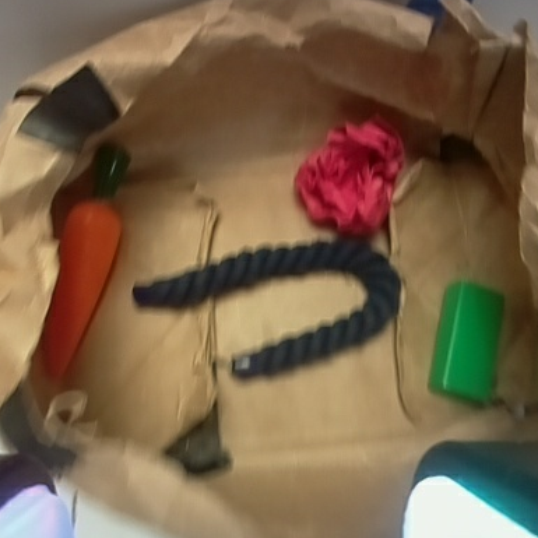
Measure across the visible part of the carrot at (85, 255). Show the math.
Real size ≈ 13.1 cm
Endpoints: (57, 381), (111, 145)
Size in pixels = √((111 - 57)² + (381 - 145)²) = 242 px
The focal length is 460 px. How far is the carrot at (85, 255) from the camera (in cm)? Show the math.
Distance from the camera = focal length · real size / size in pixels = 460 · 13.1 / 242 = 24.9 cm
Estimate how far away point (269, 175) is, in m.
0.271
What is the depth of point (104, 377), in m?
0.249
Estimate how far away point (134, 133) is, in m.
0.248
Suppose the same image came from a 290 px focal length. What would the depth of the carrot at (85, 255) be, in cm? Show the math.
Distance from the camera = focal length · real size / size in pixels = 290 · 13.1 / 242 = 15.7 cm
